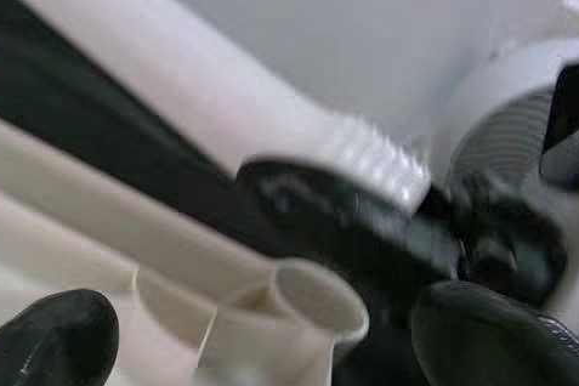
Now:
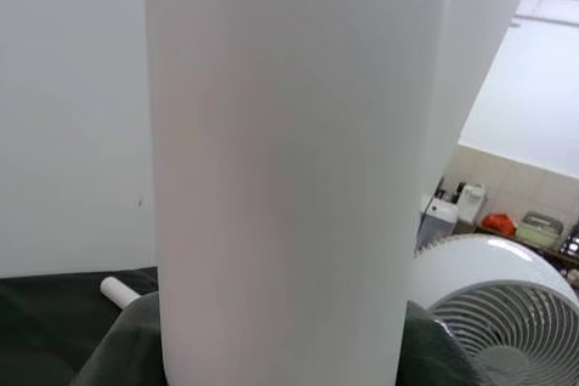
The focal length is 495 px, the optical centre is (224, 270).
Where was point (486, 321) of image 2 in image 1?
[530, 141]
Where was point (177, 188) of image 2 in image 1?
moved
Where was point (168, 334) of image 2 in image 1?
moved
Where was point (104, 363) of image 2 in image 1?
on the gripper
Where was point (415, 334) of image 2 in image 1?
on the gripper
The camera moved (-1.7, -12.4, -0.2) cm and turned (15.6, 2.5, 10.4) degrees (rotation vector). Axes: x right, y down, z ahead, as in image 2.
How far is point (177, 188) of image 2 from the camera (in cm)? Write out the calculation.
Same point in image 1: it moved, so can't triangulate
Estimated depth ≈ 5.8 cm
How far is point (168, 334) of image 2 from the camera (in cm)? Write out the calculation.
Same point in image 1: it moved, so can't triangulate
Estimated depth ≈ 6.3 cm
